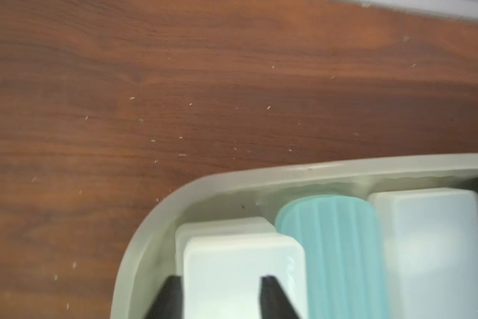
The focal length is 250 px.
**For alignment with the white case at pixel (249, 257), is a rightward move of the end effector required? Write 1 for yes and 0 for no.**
1

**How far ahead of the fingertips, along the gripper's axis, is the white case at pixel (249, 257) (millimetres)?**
37 millimetres.

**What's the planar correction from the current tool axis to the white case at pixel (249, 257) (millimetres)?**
Right: 17 millimetres; down: 37 millimetres.

